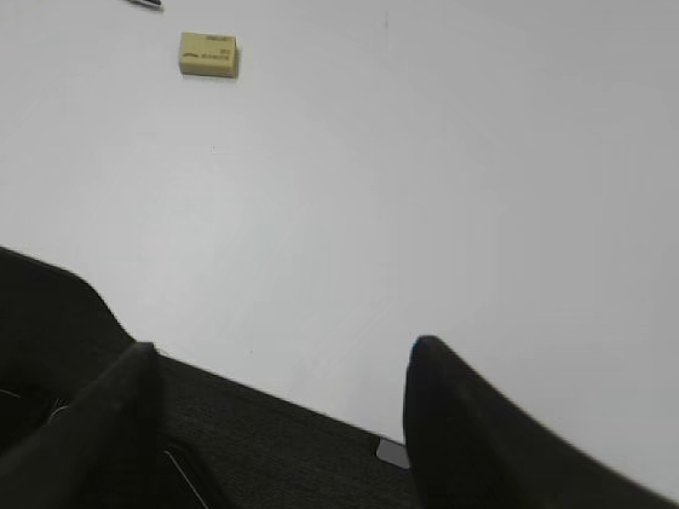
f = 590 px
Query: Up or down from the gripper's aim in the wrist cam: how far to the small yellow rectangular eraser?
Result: Up 1.5 inches
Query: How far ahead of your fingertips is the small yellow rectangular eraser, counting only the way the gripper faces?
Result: 10.2 inches
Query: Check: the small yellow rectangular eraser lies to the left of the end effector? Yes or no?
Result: Yes
